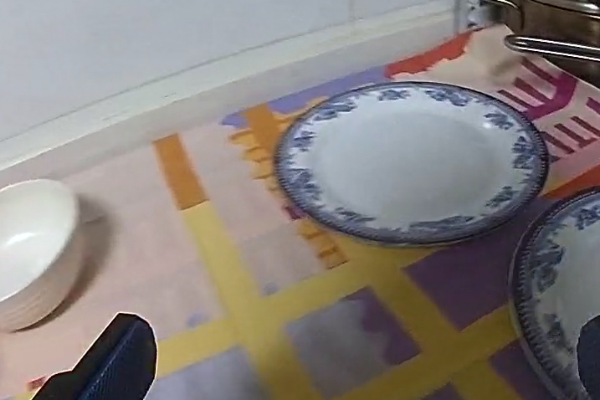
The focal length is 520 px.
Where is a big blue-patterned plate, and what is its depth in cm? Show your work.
Location: (393, 163)
Edge pixels: (274, 163), (547, 163)
Size in the image = 547 − 274 = 273 px
True size ≈ 21.1 cm
Depth = focal length × true size ÷ size in the image = 520 × 21.1 ÷ 273 = 40.2 cm
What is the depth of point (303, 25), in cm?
48.6
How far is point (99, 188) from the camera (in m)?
0.392
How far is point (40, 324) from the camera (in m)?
0.287
